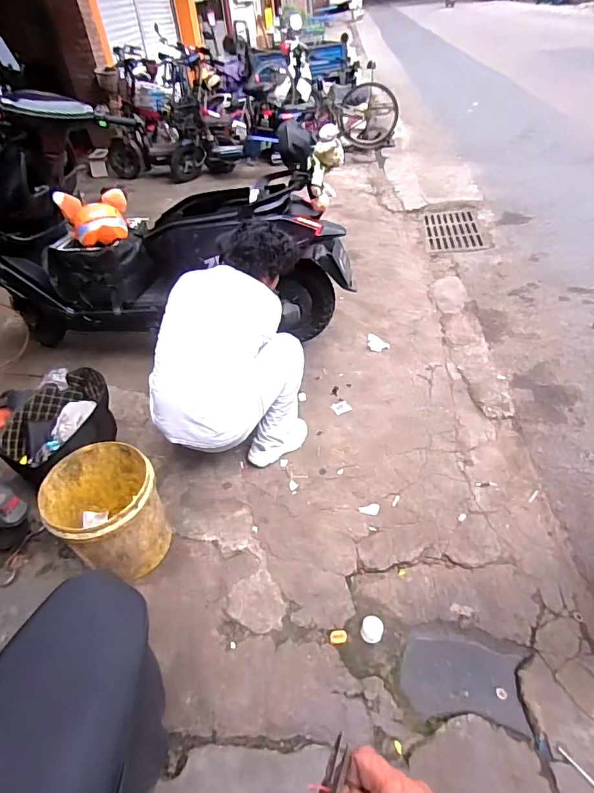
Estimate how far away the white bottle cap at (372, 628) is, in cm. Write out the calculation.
Opposite edges: (372, 615), (372, 644)
Actual size ≈ 8.6 cm
Size in the image = 644 − 615 = 29 px
Focal length ≈ 460 px
Distance = focal length × actual size / size in the image = 460 × 8.6 / 29 = 136.4 cm
